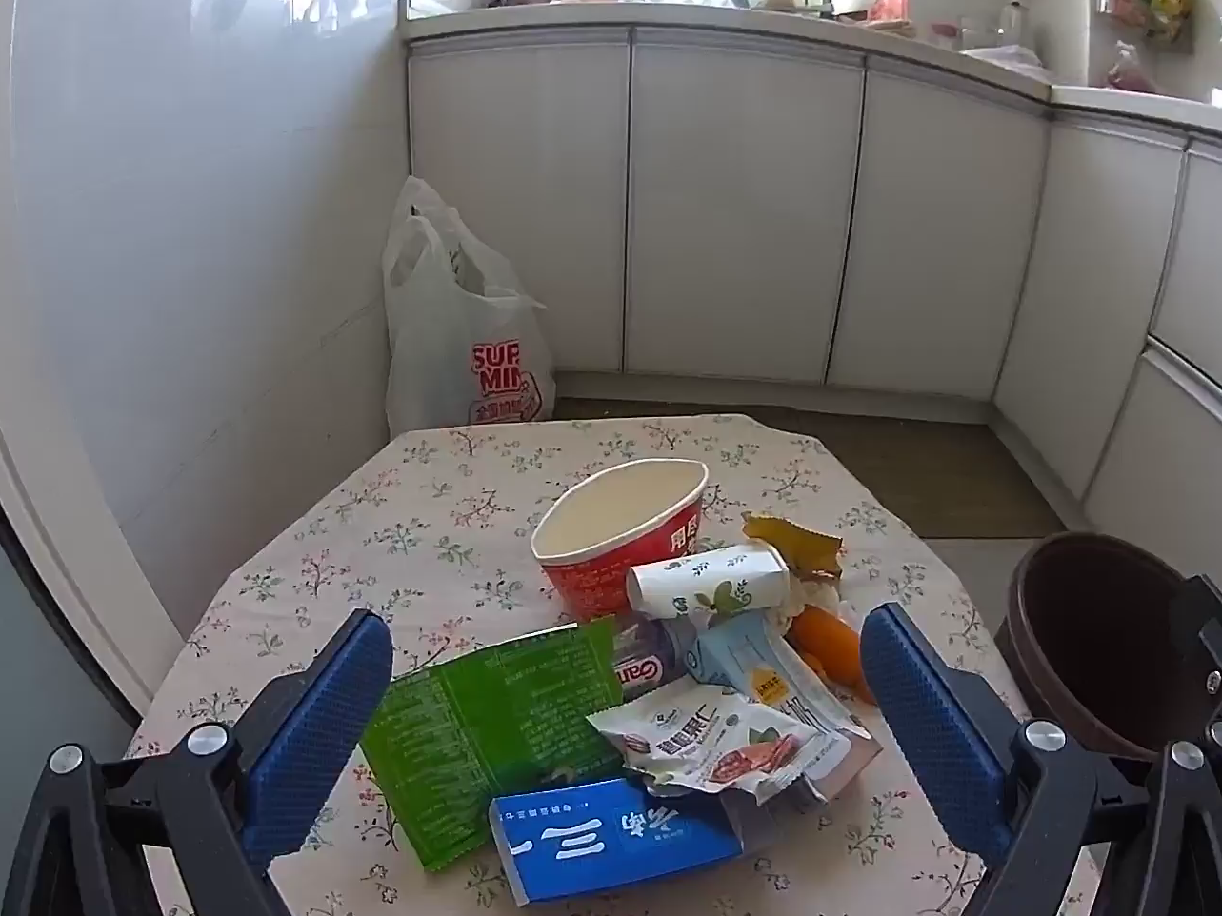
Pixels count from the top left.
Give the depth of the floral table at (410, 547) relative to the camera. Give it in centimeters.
I'd say 46.1 centimeters.
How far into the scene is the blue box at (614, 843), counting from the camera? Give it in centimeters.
22.5 centimeters, roughly.
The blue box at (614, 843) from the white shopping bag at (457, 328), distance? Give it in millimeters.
About 814 millimeters apart.
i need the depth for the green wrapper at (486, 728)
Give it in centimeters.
It's about 26.6 centimeters away.
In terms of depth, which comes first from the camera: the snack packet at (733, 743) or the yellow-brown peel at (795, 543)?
The snack packet is nearer.
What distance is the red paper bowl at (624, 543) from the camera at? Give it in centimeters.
It's 34.9 centimeters away.
